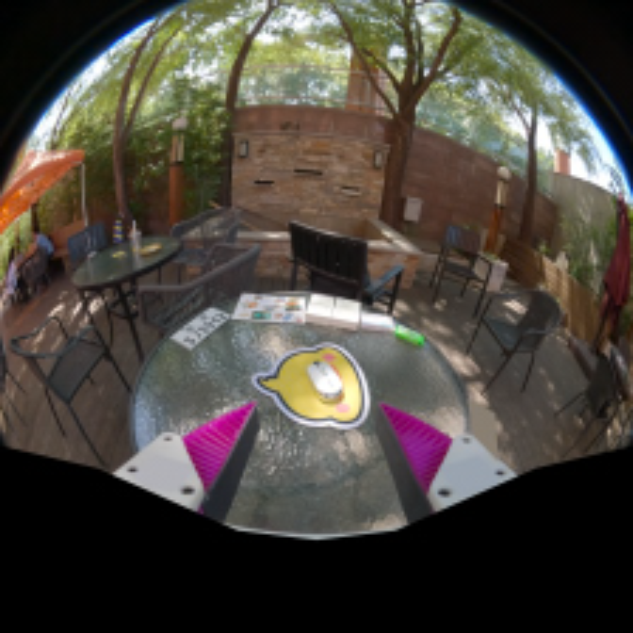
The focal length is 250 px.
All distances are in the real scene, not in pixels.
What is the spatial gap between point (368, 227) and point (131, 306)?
137.81 inches

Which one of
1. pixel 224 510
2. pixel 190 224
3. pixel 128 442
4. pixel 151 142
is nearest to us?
pixel 224 510

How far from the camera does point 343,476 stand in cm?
34.2

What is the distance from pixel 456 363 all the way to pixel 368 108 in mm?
4166

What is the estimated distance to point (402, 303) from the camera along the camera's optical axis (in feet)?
8.007

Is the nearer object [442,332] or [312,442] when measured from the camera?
[312,442]

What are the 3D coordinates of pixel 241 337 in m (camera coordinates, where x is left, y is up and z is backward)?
(0.194, -0.057, -0.617)

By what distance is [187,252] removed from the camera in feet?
6.684

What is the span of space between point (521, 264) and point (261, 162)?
5.454 metres

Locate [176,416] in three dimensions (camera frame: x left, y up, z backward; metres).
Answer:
(0.269, -0.194, -0.389)

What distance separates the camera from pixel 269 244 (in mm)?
2416

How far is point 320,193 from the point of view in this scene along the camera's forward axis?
12.629 ft

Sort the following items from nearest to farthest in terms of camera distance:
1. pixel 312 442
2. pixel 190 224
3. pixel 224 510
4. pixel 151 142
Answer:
pixel 224 510 < pixel 312 442 < pixel 190 224 < pixel 151 142

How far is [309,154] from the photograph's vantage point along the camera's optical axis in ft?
11.321

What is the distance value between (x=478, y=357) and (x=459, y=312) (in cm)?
78.2

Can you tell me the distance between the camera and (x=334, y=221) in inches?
156.30

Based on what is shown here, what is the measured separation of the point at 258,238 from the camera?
2370 mm

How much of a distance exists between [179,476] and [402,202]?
4.817 meters

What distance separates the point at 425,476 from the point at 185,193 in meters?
4.069

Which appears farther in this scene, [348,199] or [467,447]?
[348,199]

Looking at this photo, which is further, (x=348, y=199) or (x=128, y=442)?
(x=348, y=199)

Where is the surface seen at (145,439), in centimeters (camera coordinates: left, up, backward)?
(31.7, -22.9, -32.7)

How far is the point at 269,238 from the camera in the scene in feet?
7.817
